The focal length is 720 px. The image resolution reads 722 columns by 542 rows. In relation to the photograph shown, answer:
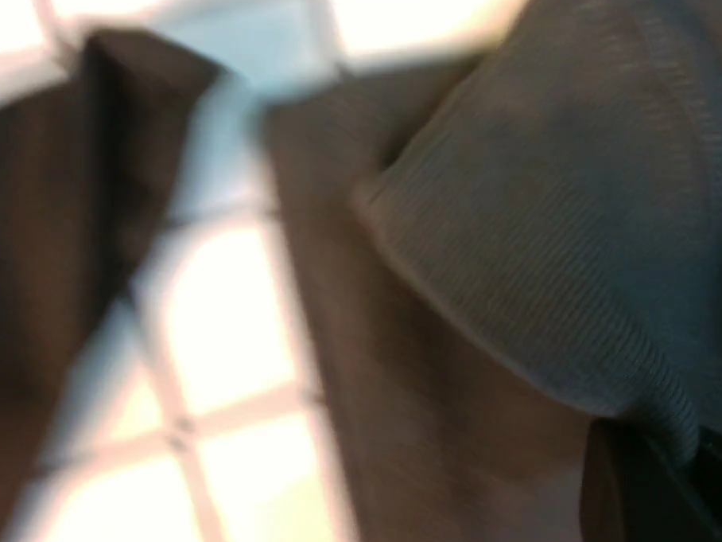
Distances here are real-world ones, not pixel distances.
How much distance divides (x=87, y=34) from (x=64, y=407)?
0.07 m

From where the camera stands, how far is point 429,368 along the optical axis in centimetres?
14.4

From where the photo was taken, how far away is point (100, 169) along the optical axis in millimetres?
127

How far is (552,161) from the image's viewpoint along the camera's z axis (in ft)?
0.43

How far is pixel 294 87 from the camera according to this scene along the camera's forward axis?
136 mm

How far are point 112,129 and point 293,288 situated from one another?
1.69 inches

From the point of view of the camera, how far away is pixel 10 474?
132mm

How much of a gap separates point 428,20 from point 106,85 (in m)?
0.06

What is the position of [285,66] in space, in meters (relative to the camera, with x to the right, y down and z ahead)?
(-0.014, -0.038, 0.136)

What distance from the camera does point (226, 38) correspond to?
134 millimetres

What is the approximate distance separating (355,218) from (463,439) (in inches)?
1.97

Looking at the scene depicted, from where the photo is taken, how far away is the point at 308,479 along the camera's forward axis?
142 mm

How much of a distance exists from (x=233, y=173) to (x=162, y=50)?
24 mm

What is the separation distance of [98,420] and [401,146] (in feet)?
0.25

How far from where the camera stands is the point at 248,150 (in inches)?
5.36

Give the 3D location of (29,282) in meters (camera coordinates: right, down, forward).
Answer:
(-0.059, 0.002, 0.129)

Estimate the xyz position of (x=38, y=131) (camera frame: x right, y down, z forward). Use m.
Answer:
(-0.056, -0.024, 0.128)

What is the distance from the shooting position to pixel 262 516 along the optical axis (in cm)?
14.0
